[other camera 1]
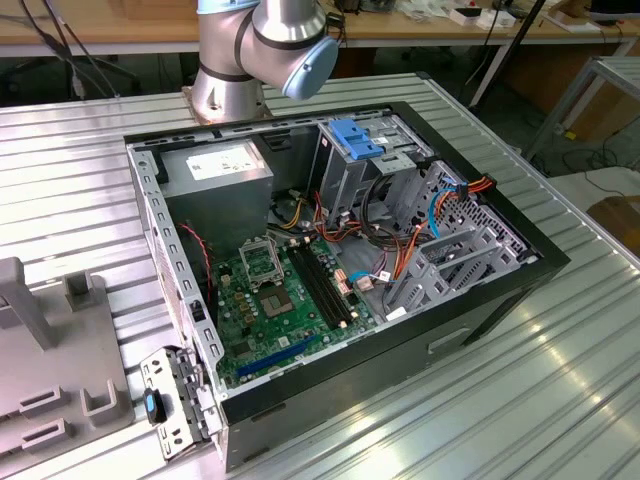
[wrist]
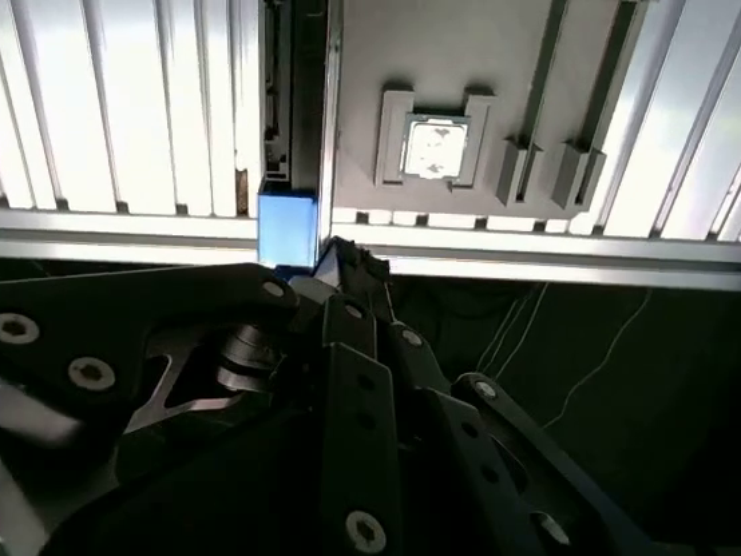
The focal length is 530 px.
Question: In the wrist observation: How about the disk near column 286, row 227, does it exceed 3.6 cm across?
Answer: no

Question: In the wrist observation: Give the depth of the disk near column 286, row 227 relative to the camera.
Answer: 18.5 cm.

